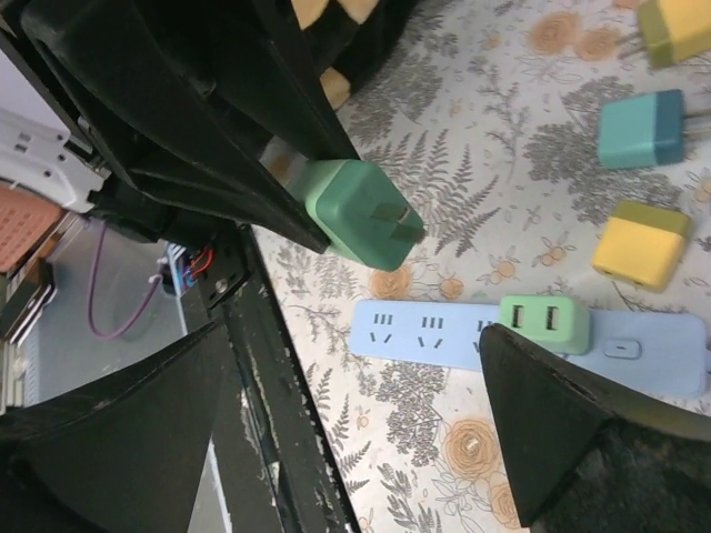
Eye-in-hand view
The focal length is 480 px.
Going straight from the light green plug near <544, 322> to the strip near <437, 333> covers 97 mm.
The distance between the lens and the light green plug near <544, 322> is 250 mm.
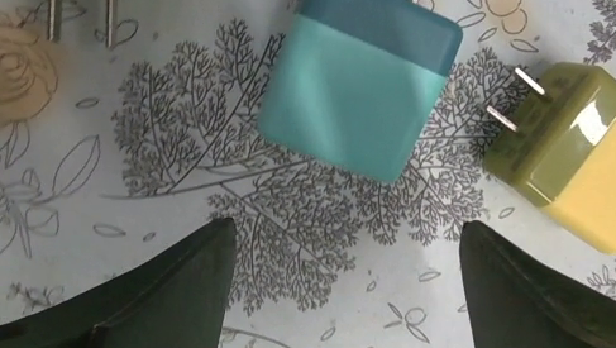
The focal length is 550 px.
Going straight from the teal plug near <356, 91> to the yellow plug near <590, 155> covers 68 mm.
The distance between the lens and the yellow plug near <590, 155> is 142 mm.
